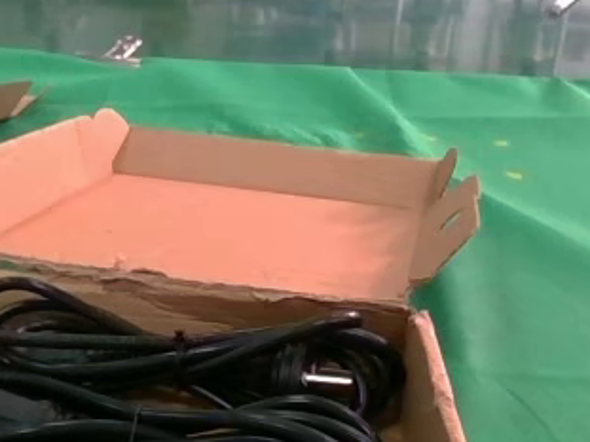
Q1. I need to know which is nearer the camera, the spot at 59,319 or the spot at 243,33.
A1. Looking at the spot at 59,319 and the spot at 243,33, what sits nearer the lens is the spot at 59,319.

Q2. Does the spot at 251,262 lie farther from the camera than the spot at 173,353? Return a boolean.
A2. True

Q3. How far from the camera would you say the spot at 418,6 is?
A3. Relative to the camera, the spot at 418,6 sits at a depth of 3.231 meters.

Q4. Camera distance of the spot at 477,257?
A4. The spot at 477,257 is at a depth of 0.443 meters.

